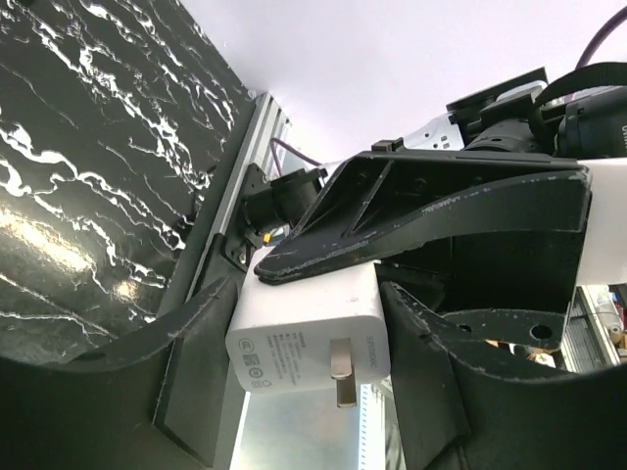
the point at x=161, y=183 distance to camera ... 48cm
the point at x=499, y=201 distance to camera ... 14cm
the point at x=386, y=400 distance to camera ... 89cm
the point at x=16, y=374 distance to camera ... 6cm
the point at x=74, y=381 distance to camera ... 7cm
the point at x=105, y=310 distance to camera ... 37cm
